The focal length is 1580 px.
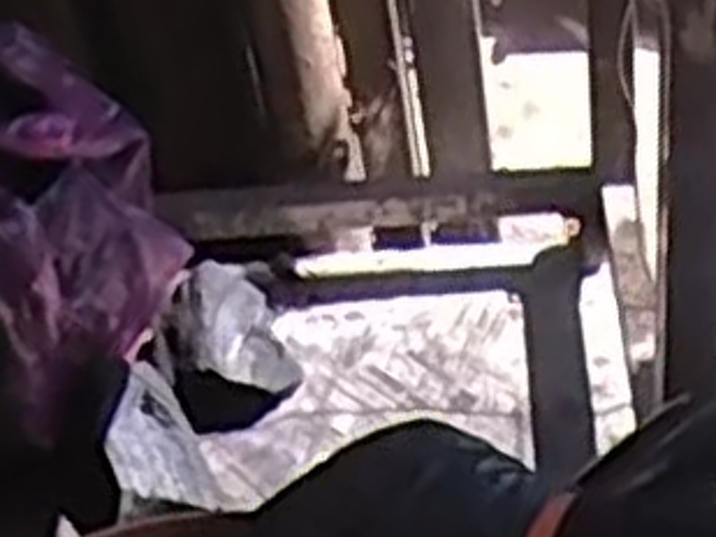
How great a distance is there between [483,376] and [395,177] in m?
0.17

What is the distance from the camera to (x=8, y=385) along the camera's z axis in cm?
102.5

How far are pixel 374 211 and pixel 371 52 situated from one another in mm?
115

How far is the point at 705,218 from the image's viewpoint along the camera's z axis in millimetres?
644

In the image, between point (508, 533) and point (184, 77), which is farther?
point (184, 77)

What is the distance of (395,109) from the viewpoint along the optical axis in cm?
116.8

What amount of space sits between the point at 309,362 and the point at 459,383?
0.367 ft

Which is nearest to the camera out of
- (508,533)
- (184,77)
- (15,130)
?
(508,533)

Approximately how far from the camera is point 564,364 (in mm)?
1101

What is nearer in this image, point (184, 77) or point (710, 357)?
point (710, 357)

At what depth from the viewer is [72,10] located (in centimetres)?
115.5

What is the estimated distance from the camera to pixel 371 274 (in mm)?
1222

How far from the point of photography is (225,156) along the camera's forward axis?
1.21m

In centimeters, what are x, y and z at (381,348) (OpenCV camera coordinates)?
(1.7, 5.8, 114.2)

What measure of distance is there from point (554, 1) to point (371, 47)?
2.474ft

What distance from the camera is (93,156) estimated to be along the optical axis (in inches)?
39.60

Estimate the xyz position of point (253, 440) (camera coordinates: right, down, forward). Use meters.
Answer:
(-0.070, 0.117, 1.081)

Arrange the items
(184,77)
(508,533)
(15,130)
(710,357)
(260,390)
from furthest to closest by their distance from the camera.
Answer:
(184,77) → (260,390) → (15,130) → (710,357) → (508,533)

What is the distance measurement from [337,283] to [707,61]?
0.64 m

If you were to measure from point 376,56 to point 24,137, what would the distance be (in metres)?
0.30

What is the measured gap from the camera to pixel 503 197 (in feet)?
3.76

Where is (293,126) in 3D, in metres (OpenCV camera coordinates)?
(-0.046, -0.103, 1.160)
